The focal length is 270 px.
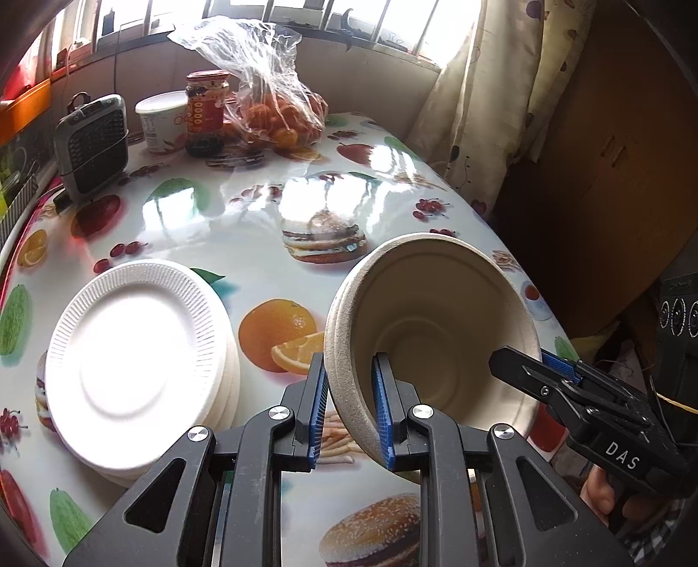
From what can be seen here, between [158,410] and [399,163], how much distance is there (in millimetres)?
496

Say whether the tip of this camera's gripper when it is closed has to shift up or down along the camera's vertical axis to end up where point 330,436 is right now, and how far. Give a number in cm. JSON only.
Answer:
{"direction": "down", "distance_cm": 6.8}

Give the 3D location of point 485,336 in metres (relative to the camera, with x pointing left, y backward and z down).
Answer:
(-0.090, -0.158, 0.028)

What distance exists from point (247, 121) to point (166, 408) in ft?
1.354

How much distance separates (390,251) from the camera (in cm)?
13.4

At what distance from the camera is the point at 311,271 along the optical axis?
0.256m

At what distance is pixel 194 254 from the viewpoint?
230mm

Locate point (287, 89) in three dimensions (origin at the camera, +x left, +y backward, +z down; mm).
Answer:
(101, -349, -343)

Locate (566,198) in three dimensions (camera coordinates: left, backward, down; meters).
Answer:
(-0.787, -0.680, -0.340)

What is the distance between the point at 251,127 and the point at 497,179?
21.47 inches

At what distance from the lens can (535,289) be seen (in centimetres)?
34.0

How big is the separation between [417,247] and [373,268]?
36 mm

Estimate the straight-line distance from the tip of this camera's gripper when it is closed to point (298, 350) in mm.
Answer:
86

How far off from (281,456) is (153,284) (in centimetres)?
19.2

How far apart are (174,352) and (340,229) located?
21.6cm

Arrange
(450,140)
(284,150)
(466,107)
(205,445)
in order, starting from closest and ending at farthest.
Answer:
(205,445)
(284,150)
(466,107)
(450,140)

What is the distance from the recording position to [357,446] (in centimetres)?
17.3

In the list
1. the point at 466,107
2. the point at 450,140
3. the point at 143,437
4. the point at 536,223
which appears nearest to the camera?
the point at 143,437

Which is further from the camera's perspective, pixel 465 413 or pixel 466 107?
pixel 466 107

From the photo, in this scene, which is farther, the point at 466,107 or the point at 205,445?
the point at 466,107

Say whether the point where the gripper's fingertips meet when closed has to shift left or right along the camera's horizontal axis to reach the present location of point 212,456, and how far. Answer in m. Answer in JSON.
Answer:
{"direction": "left", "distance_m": 0.040}

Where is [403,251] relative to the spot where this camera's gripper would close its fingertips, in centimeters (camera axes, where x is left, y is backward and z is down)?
(-3.0, -1.1, -5.7)

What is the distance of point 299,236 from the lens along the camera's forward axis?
0.279 meters

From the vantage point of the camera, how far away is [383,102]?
612mm

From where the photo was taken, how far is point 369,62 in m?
0.499

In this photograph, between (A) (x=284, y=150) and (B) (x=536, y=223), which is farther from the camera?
(B) (x=536, y=223)

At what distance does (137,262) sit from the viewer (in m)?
0.183
